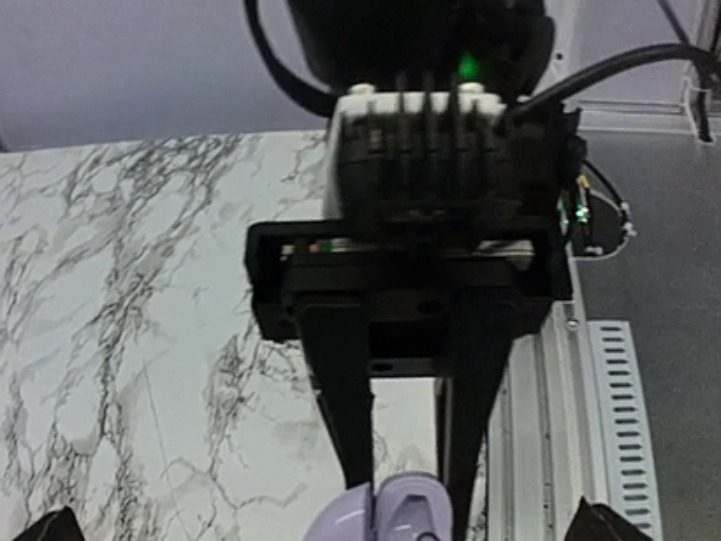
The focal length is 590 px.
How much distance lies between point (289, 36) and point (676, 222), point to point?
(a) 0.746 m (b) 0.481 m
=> b
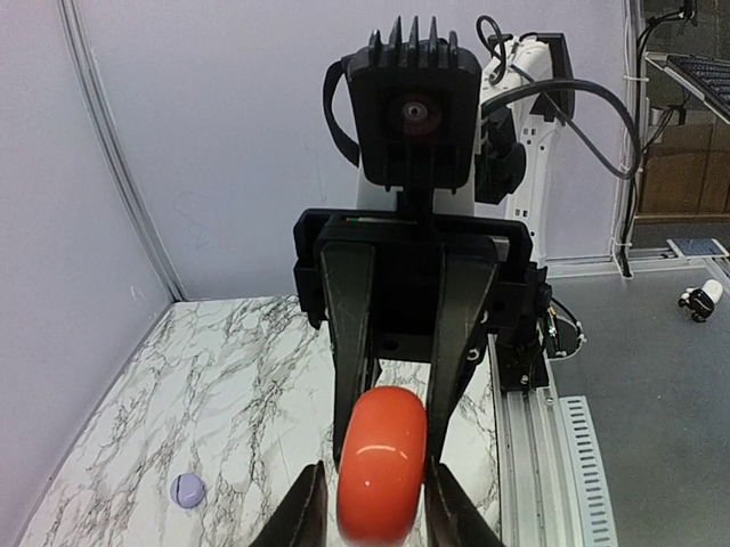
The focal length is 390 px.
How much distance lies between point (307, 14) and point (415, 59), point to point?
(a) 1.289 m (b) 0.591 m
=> b
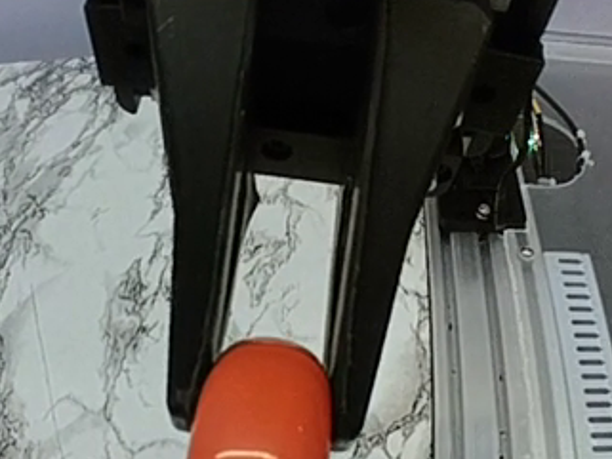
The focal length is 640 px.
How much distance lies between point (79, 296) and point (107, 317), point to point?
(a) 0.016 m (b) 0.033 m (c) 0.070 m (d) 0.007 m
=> b
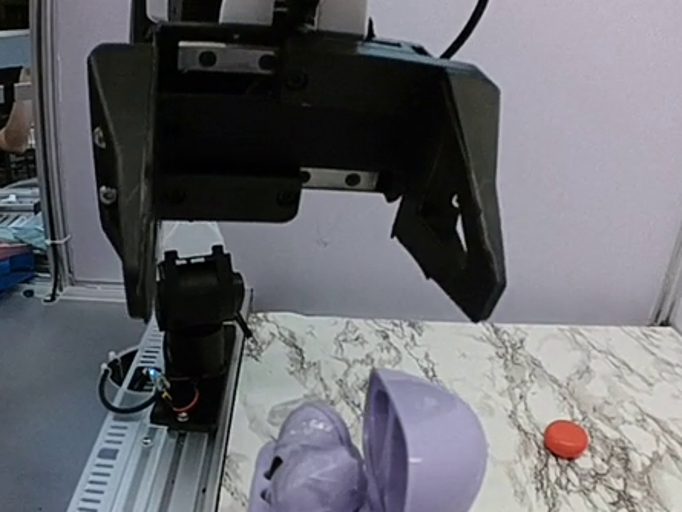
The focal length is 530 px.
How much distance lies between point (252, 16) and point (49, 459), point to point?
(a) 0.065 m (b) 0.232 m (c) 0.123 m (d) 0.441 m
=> d
